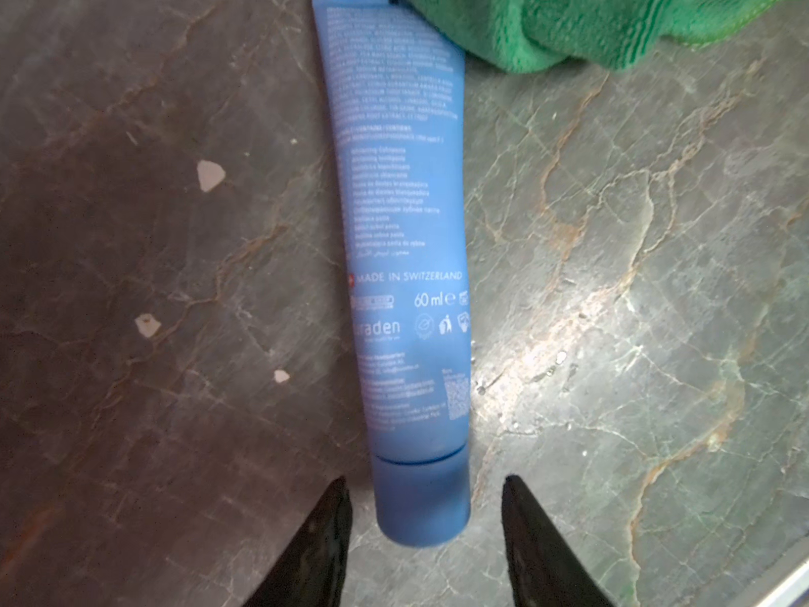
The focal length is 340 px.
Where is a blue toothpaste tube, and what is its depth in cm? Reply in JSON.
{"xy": [406, 263], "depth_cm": 9.2}
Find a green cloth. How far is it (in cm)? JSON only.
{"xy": [575, 26], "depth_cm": 8.6}
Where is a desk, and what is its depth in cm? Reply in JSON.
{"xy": [680, 263], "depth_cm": 12.3}
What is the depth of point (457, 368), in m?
0.097
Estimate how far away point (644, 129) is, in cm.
11.8
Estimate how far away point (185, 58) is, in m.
0.104
